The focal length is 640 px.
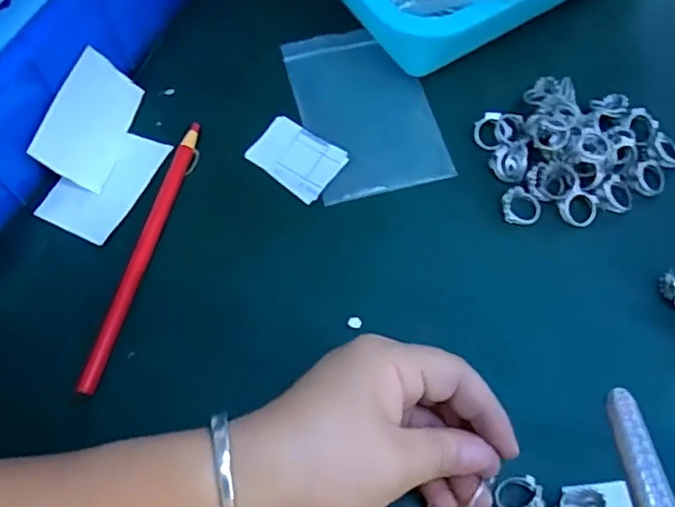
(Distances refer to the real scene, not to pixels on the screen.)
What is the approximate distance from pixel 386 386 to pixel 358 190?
0.487 ft

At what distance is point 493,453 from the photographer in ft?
0.889

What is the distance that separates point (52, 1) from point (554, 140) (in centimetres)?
28.2

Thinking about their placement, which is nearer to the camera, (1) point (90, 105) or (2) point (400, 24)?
(2) point (400, 24)

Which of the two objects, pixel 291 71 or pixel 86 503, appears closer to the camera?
pixel 86 503

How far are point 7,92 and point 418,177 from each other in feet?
0.735

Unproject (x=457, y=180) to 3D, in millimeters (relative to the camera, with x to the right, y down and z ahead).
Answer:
(70, -43, 374)

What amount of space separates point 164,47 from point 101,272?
15.8 centimetres

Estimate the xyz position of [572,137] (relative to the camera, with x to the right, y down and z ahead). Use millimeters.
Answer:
(133, -66, 363)

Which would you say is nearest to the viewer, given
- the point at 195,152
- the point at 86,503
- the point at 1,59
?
the point at 86,503

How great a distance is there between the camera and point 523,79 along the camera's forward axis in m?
0.404

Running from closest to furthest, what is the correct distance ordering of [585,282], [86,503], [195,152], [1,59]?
1. [86,503]
2. [1,59]
3. [585,282]
4. [195,152]

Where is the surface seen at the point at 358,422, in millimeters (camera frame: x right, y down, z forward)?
(8, 63, 240)

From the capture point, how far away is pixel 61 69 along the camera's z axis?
352 mm

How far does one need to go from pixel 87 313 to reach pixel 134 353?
34mm

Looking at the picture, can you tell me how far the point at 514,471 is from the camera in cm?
31.0

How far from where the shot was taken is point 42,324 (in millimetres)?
340

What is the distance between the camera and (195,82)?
1.336 ft

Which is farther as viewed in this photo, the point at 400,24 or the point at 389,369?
the point at 400,24

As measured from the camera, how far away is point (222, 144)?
15.28 inches

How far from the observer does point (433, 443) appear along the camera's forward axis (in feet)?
0.849

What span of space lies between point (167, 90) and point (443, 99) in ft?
0.573

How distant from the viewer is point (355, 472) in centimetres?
23.5
